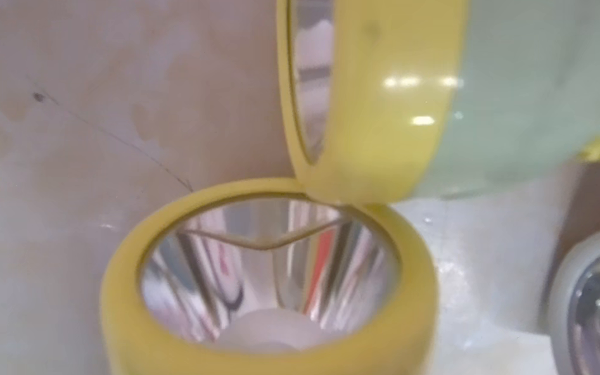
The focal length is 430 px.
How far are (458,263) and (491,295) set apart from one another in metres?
0.01

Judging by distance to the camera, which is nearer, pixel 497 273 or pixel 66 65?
pixel 66 65

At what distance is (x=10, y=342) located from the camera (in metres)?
0.09

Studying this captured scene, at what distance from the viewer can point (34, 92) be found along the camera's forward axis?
73 mm

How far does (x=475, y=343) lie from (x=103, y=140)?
0.09 meters

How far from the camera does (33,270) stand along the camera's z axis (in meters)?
0.08

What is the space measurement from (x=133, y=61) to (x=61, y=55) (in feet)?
0.04

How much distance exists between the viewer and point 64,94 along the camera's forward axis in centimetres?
7.4

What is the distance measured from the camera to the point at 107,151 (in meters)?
0.08

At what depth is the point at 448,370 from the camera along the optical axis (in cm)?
10.7

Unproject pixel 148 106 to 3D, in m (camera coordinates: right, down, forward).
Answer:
(-0.028, -0.014, 0.077)

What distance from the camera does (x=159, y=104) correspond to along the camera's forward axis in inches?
3.03

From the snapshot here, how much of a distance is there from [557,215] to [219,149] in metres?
0.07

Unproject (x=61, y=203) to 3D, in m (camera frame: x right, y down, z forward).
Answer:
(-0.047, 0.003, 0.080)

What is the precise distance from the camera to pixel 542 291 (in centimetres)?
10.3

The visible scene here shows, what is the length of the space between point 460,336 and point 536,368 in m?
0.02

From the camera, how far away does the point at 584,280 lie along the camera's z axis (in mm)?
93

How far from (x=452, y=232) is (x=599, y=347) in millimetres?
35

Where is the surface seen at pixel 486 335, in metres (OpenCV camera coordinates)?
(0.044, 0.033, 0.105)
